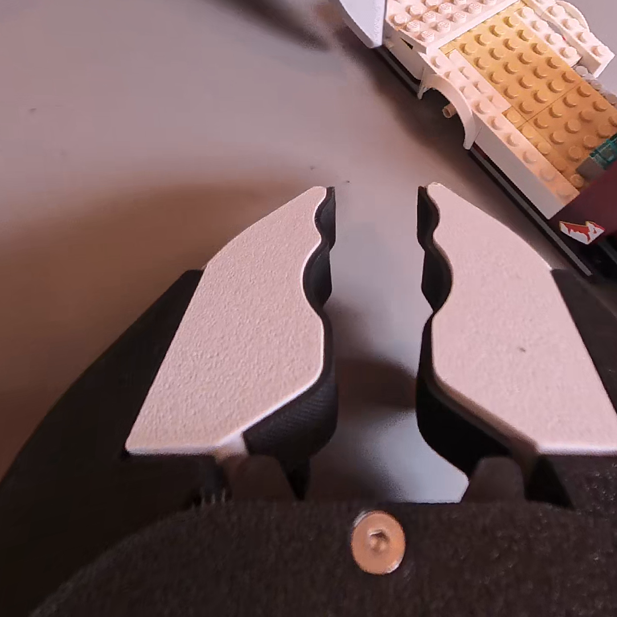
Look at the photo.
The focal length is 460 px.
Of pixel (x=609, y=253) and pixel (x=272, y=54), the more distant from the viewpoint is pixel (x=272, y=54).
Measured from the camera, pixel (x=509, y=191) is 15.8 cm away.
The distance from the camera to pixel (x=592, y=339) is 7.4 cm.
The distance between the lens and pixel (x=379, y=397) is 15.4 cm.
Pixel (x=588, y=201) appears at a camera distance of 12.6 cm.
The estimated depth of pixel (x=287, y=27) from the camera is 18.2 cm.
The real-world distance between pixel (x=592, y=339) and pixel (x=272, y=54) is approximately 16.7 cm.
